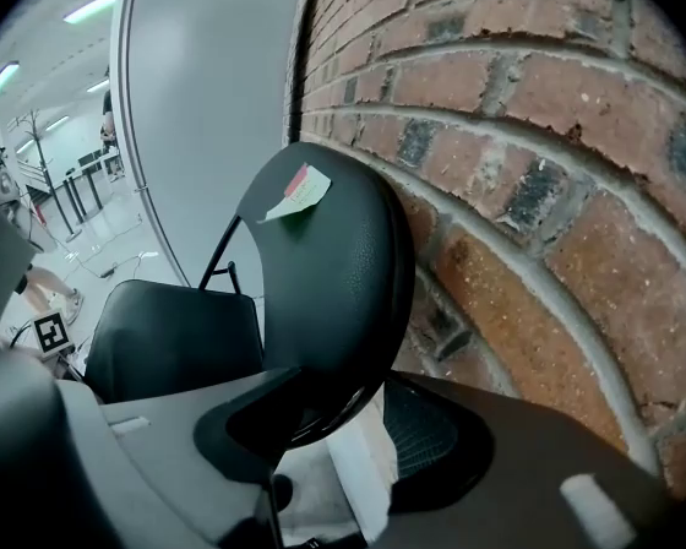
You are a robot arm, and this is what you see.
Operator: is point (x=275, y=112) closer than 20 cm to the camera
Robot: No.
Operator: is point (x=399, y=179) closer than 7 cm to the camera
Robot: No.
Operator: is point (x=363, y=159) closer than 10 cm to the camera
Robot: No.
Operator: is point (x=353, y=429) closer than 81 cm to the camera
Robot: Yes.
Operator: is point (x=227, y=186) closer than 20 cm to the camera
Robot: No.
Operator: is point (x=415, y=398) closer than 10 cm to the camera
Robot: Yes.
